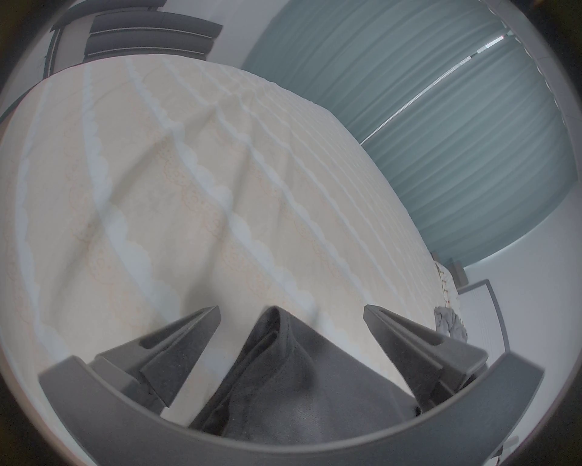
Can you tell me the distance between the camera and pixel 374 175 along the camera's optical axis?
652 mm

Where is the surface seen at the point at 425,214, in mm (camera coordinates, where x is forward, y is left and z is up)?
(1179, -1265, 177)

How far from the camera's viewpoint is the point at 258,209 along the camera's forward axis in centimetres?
13.5

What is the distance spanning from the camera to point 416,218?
1.24m

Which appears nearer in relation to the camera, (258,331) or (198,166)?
(258,331)

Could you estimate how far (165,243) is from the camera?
3.11 inches

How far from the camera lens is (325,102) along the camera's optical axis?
113.8 cm

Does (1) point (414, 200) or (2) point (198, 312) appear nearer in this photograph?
(2) point (198, 312)

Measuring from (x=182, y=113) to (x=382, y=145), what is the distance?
147.6 centimetres

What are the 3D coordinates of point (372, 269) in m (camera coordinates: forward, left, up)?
(0.227, -0.130, -0.057)

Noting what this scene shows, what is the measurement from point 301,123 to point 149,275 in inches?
16.58

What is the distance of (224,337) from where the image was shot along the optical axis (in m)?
0.08

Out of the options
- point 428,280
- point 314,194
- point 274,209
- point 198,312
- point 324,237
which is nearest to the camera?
point 198,312

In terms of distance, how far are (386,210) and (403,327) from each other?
1.673 ft

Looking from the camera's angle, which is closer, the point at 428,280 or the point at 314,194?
the point at 314,194

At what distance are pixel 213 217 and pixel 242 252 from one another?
3.3cm

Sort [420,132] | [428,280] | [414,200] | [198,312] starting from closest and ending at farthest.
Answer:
[198,312], [428,280], [420,132], [414,200]

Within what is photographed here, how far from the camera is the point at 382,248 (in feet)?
0.96

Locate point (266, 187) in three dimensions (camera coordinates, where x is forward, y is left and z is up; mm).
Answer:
(154, 23, 46)

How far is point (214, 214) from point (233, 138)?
107mm

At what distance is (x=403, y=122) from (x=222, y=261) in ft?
5.12

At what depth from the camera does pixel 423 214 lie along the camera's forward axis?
1188 mm

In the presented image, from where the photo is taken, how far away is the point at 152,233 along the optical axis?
0.248 feet
